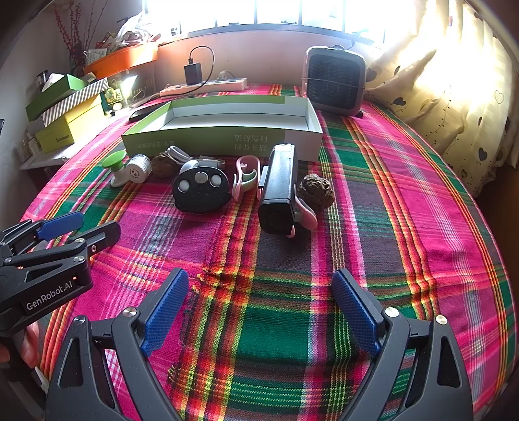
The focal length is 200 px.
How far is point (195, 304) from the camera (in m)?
0.106
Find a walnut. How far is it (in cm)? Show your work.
Pixel: (316, 190)
Opposite edges: (303, 179), (331, 205)
Span in pixels = √((331 - 303)² + (205 - 179)²) = 38 px
Actual span ≈ 2.9 cm
Depth = focal length · actual span / span in pixels = 200 · 2.9 / 38 = 15.3 cm
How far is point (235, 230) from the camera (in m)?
0.144
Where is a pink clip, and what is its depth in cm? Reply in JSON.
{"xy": [247, 174], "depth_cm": 16.6}
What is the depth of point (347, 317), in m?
0.085
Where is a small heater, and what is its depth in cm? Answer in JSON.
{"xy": [334, 73], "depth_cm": 26.4}
